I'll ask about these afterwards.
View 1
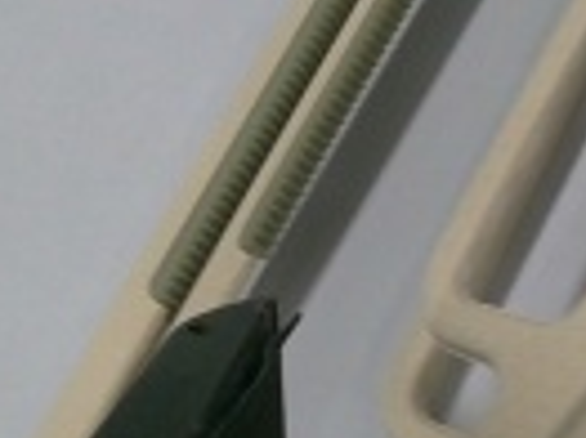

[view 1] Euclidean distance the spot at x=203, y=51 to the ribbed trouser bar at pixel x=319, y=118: 39 millimetres.
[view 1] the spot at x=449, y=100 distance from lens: 179 millimetres.
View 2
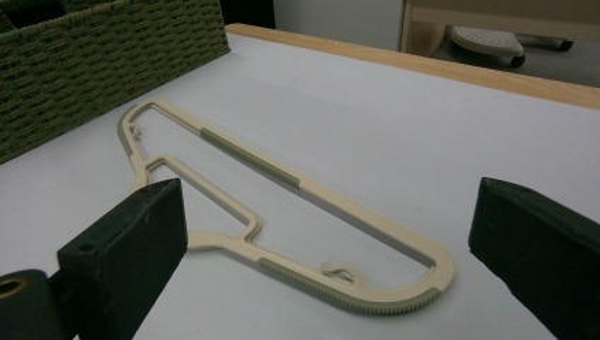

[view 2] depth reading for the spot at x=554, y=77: 1469 millimetres.
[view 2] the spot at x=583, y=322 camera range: 63 millimetres.
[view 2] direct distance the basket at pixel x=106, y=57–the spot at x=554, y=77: 1848 millimetres.
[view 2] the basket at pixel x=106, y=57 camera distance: 394 millimetres.
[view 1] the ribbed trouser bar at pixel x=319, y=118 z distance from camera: 190 millimetres.
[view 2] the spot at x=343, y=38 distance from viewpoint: 1601 millimetres.
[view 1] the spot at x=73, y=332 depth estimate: 200 millimetres.
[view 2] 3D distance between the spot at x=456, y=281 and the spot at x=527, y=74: 1756 millimetres.
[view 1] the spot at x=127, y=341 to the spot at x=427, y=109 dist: 71 millimetres.
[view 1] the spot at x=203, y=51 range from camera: 217 millimetres.
